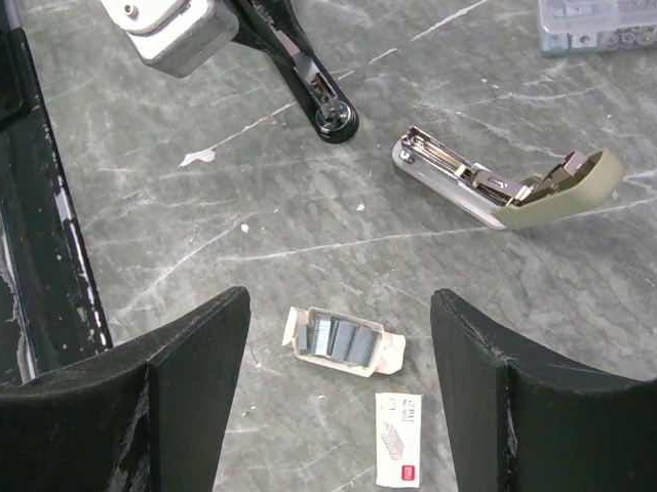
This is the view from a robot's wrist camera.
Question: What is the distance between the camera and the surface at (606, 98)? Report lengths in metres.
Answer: approximately 0.325 metres

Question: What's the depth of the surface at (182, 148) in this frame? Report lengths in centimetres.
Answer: approximately 40.1 centimetres

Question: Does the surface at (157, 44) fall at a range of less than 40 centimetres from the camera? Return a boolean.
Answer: true

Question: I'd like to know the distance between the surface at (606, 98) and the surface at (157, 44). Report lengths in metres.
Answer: approximately 0.315 metres

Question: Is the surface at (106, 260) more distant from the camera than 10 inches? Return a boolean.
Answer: true

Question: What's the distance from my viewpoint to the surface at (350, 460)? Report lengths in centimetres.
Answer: approximately 29.6 centimetres

